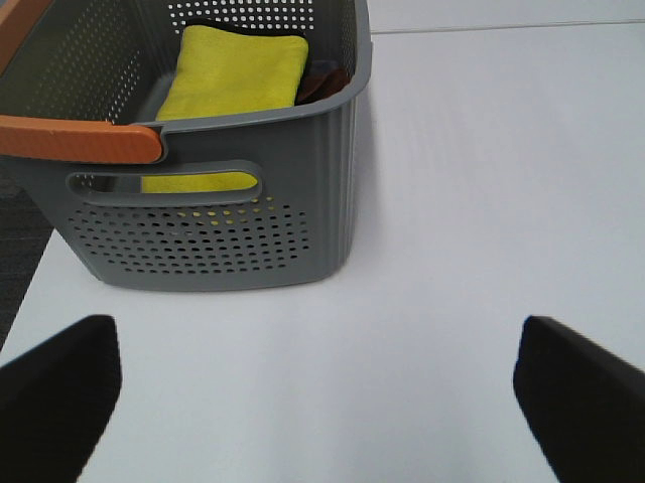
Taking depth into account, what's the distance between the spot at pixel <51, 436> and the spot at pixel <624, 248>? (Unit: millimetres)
438 millimetres

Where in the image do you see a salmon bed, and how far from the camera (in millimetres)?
not in view

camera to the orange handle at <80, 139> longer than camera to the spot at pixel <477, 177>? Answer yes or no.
no

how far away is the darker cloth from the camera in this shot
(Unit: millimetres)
523 millimetres

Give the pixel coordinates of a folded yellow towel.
<237, 67>

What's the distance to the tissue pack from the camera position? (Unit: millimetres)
no tissue pack in this image

